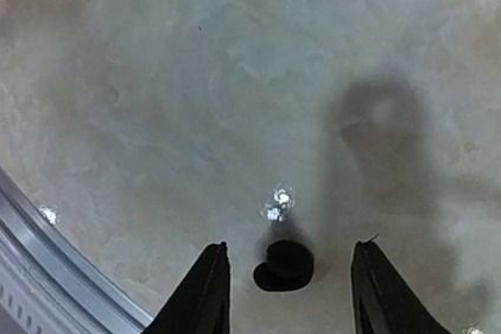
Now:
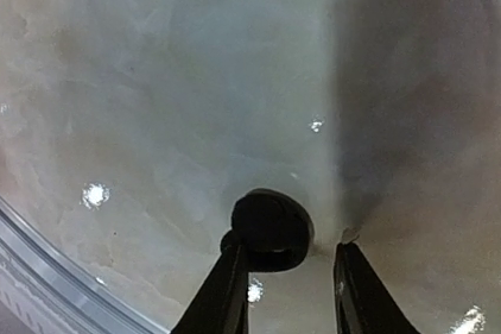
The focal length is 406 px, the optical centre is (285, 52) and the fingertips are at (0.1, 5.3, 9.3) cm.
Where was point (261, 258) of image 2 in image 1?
[279, 280]
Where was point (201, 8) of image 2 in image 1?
[269, 121]
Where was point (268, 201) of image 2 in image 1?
[290, 245]
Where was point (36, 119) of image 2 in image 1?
[107, 165]
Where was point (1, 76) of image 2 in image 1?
[81, 126]
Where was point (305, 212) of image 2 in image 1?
[313, 255]
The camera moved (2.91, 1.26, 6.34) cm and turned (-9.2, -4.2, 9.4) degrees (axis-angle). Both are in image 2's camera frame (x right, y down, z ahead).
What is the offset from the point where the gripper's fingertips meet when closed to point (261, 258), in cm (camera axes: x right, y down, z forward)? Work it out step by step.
Match in image 1: (279, 280)
Lens distortion: too large to triangulate
Depth ~ 10.1 cm
Right of the camera ~ -0.6 cm
Down from the camera ~ 5.6 cm
From the fingertips = (right, down, depth) - fingertips = (-0.6, 5.6, 10.1) - (0.1, 5.3, 9.3) = (-0.7, 0.3, 0.8) cm
Between the fingers? maybe
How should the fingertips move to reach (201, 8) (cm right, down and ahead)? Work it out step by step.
Match in image 1: (269, 121)
Lens distortion: small
With the camera's turn undone = (269, 121) rotated by (9.2, 4.2, -9.4) degrees = (305, 55)
Parallax in x = 305 - 201 = 104 px
Pixels from centre = 305 - 285 = 20 px
Depth = (focal length * move right - pixels from centre * move ahead) / parallax = (406 * 2.91 - 20 * 6.34) / 104 = (1181.46 - 126.8) / 104 = 1054.66 / 104 = 10.1 cm
Right of the camera = (x - centre x) * depth / focal length = (201 - 285) * 10.1 / 406 = -2.1 cm
Down from the camera = (y - centre y) * depth / focal length = (8 - 52) * 10.1 / 406 = -1.1 cm
From the fingertips = (right, down, depth) - fingertips = (-2.1, -1.1, 10.1) - (0.1, 5.3, 9.3) = (-2.2, -6.4, 0.8) cm
Between the fingers? no
